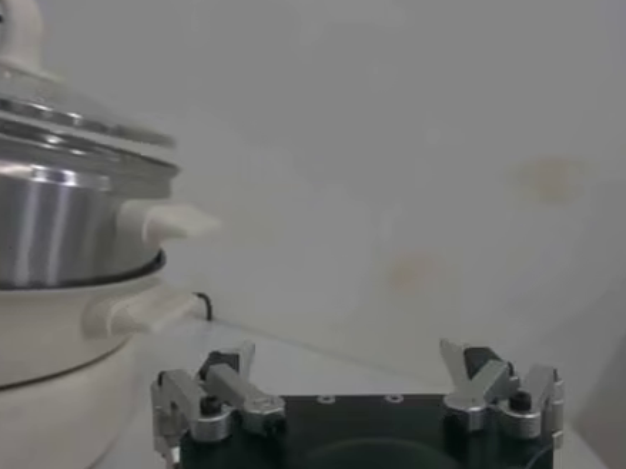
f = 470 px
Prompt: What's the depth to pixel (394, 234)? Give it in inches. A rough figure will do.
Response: 26

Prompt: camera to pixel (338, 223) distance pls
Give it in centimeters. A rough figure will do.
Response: 67

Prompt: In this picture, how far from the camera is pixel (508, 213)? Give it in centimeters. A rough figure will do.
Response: 64

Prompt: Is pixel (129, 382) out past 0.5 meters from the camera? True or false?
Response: False.

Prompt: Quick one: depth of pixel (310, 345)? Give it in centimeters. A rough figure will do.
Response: 68

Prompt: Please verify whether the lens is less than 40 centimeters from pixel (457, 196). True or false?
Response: False.

